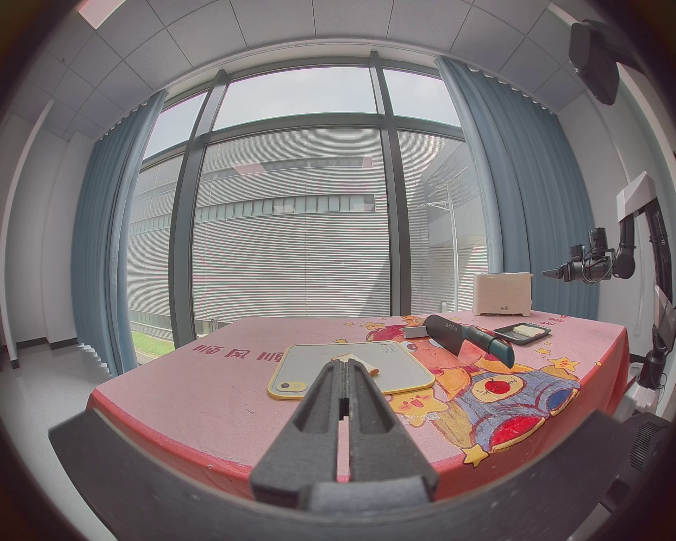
Quick one: depth of pixel [367, 174]? (in millimetres) Answer in JSON.
Answer:
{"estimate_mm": 1103}
So how far is pixel [204, 217] from pixel [374, 177]? (in millimetres) Answer in JSON.
Answer:
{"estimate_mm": 1200}
Does the camera see pixel [360, 332] at a greater distance than pixel [374, 177]? Answer in JSON.
Answer:
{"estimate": false}
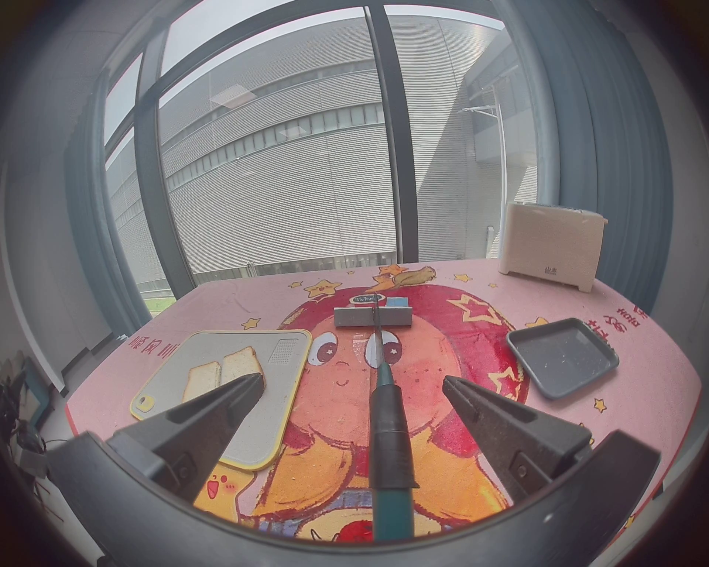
Quick one: depth of pixel [315, 233]? (in millimetres) Answer in JSON.
Answer:
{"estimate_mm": 892}
So how far is pixel [315, 233] from pixel [441, 315]? (in millimetres) Answer in JSON.
Answer:
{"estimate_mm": 747}
Does the camera see pixel [285, 435] at a greater distance than pixel [202, 143]? Answer in JSON.
Answer:
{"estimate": false}
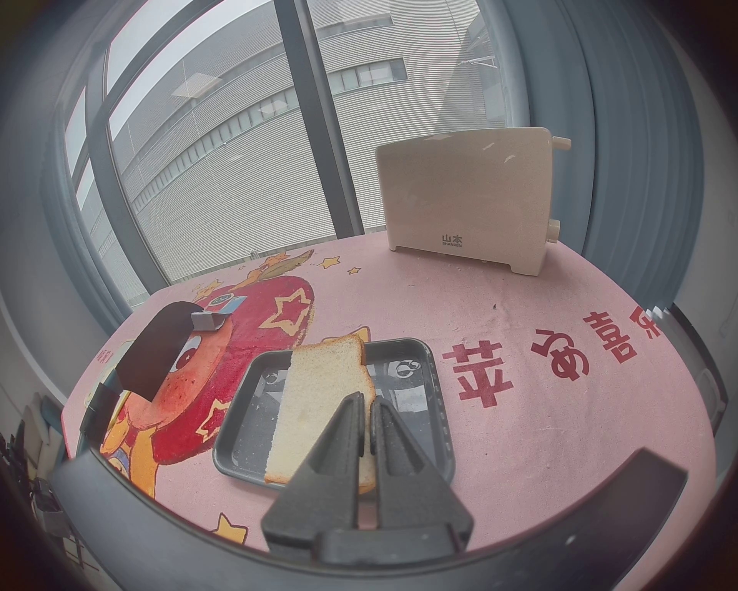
Quick one: depth of pixel [306, 411]? (in millimetres) Answer in JSON.
Answer:
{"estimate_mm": 86}
So how far is pixel [306, 411] from pixel [442, 338]? (in millimetres) Answer in JSON.
Answer:
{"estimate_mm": 121}
Does the camera see pixel [442, 338] at a greater distance than pixel [486, 261]? Answer in JSON.
Answer:
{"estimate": false}
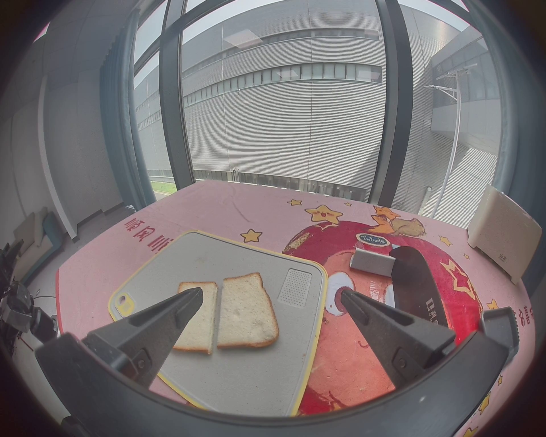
Quick one: depth of pixel [185, 266]? (in millimetres) Answer in JSON.
Answer:
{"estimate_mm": 190}
So how far is pixel [237, 266] from pixel [403, 286]? (in millimetres) Answer in JSON.
Answer:
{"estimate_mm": 213}
Does the camera see pixel [207, 101] at a greater distance than pixel [305, 272]? Answer in JSON.
Answer:
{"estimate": true}
